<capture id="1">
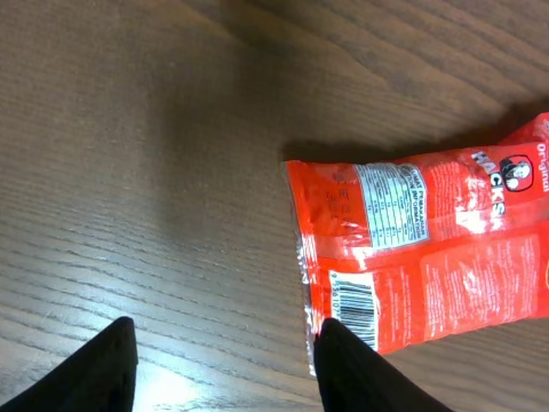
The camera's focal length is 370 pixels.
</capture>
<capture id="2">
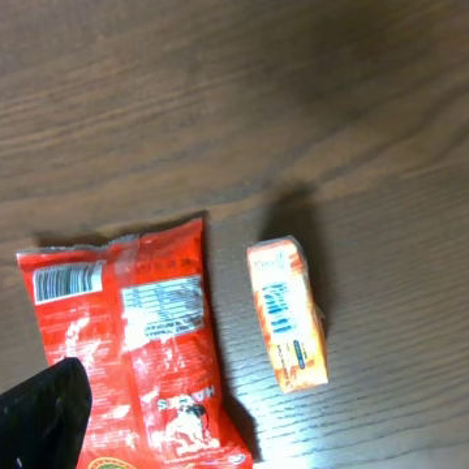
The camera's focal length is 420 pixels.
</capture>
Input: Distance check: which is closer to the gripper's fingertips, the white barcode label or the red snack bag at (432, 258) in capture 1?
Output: The white barcode label.
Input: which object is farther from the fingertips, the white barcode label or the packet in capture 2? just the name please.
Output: The white barcode label.
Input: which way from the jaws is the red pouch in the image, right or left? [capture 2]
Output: Left.
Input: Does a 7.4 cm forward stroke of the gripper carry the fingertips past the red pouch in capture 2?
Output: No.
